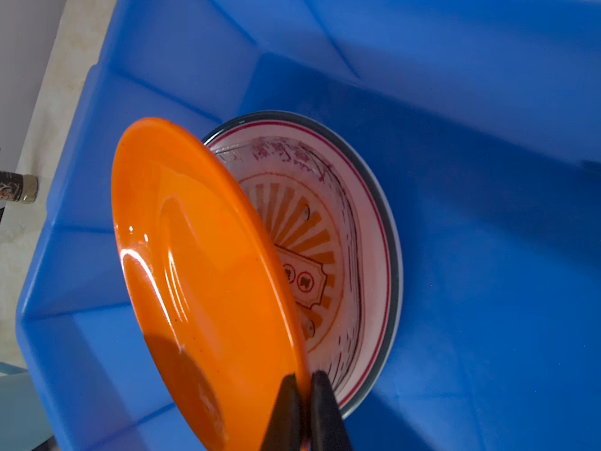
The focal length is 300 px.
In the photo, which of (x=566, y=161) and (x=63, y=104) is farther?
(x=63, y=104)

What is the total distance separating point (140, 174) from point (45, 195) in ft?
1.28

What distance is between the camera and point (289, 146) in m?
0.18

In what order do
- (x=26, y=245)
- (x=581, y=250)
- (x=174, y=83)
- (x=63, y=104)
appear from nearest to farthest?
(x=581, y=250) < (x=174, y=83) < (x=63, y=104) < (x=26, y=245)

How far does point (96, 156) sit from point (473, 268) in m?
0.22

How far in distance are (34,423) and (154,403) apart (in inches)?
9.52

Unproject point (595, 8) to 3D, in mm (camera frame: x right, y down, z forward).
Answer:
(63, -43, 62)

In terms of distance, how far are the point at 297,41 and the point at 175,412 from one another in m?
0.22

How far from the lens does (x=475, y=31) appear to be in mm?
87

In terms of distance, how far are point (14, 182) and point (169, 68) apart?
385mm

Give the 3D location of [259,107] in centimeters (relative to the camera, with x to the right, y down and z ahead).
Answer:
(-3.1, -8.4, 22.6)

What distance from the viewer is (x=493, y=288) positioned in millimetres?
145

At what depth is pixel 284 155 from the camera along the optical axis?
18.7 cm

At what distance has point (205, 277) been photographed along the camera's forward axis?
5.82 inches

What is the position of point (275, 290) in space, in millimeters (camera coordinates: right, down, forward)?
(-7, 17, 87)

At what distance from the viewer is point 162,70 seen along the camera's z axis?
0.616 ft

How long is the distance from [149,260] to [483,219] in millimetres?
181

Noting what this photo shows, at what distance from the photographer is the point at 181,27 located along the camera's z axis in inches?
7.17

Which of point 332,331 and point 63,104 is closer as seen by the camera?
point 332,331

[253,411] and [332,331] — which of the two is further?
[332,331]

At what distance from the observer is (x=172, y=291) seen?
0.562ft

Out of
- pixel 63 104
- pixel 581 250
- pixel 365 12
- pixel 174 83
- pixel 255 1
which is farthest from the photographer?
pixel 63 104

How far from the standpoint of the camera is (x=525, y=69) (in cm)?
9.1
